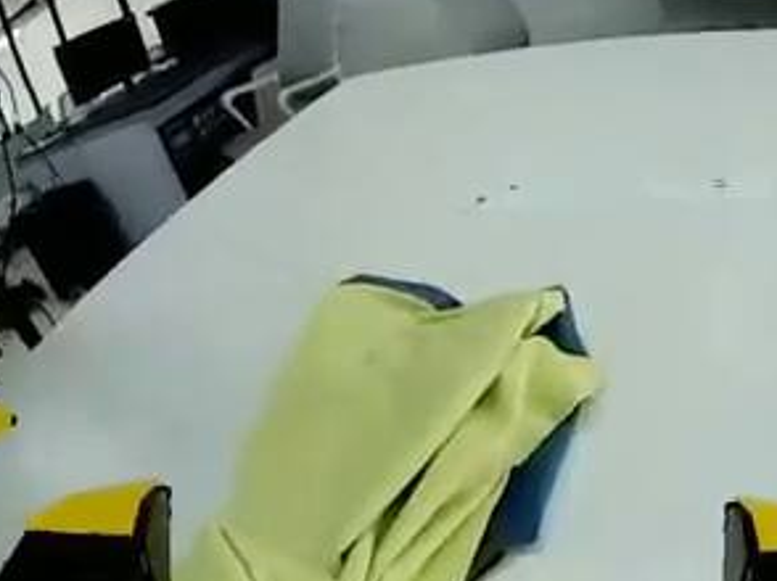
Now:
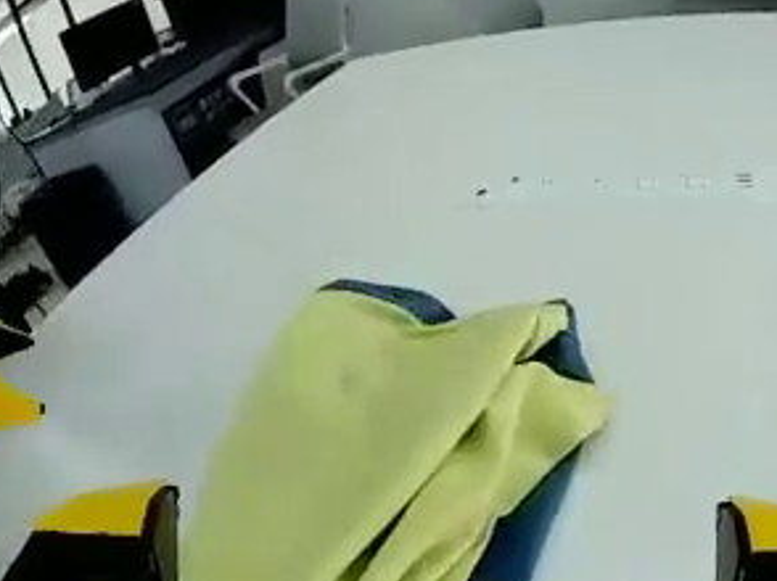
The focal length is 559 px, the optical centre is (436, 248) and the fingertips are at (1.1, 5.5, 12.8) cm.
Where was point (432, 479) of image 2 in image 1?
[453, 435]
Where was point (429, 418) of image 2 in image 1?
[448, 385]
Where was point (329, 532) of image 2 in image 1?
[365, 481]
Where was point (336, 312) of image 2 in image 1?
[358, 302]
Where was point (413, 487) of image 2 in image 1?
[438, 442]
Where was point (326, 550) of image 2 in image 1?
[364, 497]
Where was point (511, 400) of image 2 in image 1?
[519, 369]
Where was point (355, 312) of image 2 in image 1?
[375, 302]
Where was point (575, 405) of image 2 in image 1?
[574, 376]
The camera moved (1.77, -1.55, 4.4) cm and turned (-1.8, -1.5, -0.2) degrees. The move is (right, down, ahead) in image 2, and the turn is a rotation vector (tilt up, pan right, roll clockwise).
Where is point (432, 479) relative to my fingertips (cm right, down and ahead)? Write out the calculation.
In image 1: (453, 435)
Lens distortion: too large to triangulate
Depth by eye ≈ 22.1 cm
Right of the camera ≈ -0.2 cm
Down from the camera ≈ 9.7 cm
From the fingertips = (right, down, depth) - fingertips = (-0.2, 9.7, 22.1) - (1.1, 5.5, 12.8) = (-1.3, 4.2, 9.3) cm
Is that point where the fingertips would close? no
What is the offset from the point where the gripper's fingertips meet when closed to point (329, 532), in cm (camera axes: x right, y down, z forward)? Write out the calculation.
In image 1: (365, 481)
Lens distortion: too large to triangulate
Depth by eye ≈ 20.9 cm
Right of the camera ≈ -4.5 cm
Down from the camera ≈ 11.9 cm
From the fingertips = (right, down, depth) - fingertips = (-4.5, 11.9, 20.9) - (1.1, 5.5, 12.8) = (-5.6, 6.4, 8.1) cm
Is that point where the fingertips would close? no
